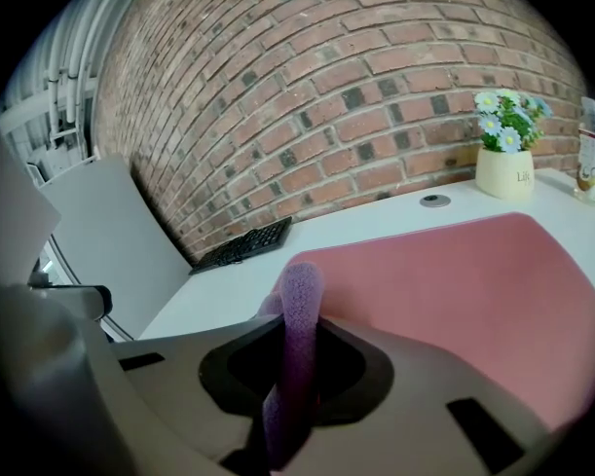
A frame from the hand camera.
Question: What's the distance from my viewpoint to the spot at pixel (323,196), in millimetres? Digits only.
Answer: 369

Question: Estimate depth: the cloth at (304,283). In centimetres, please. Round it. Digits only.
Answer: 10

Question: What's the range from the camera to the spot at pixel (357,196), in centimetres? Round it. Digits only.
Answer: 34

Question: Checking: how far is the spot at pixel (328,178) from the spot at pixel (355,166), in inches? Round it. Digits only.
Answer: 3

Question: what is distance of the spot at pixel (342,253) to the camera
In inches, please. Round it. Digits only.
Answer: 8

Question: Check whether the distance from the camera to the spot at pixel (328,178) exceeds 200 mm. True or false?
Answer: True

